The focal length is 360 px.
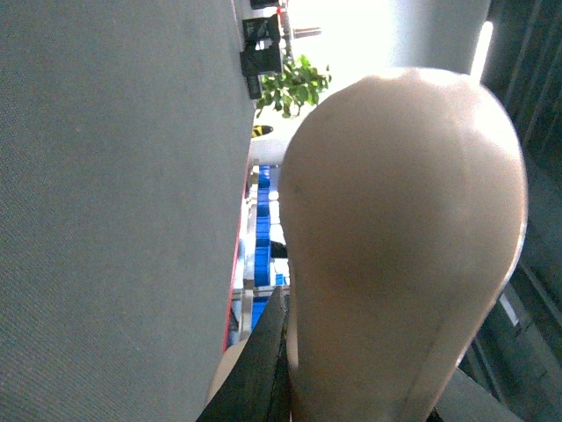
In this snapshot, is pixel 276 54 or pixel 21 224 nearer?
pixel 21 224

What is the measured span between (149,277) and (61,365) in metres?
0.141

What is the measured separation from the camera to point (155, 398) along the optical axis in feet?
1.166

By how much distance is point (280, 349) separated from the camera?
0.249 ft

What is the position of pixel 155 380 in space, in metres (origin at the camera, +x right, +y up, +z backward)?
(-0.136, -0.166, -0.359)

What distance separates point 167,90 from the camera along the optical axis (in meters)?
0.490

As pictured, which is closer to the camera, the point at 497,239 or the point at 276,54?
the point at 497,239

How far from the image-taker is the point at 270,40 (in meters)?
1.224

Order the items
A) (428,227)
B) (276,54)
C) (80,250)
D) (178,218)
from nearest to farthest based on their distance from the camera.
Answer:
(428,227) < (80,250) < (178,218) < (276,54)

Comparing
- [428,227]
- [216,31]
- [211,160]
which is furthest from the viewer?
[216,31]

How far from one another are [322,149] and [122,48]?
0.394m

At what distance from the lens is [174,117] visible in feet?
1.663

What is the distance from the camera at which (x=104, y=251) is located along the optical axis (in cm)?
29.7

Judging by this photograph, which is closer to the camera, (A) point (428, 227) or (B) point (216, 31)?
(A) point (428, 227)

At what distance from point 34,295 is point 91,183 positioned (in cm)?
10.4

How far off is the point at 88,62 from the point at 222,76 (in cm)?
59.3

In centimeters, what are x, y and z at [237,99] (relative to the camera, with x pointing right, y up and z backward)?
(-14.6, 33.7, -99.9)

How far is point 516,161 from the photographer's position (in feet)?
0.199

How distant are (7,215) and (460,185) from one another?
0.248m

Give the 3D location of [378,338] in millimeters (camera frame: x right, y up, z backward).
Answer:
(16, -21, -62)

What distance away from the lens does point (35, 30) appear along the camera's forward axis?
247 mm

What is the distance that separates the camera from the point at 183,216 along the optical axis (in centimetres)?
49.8

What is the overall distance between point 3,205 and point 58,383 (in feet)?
0.399
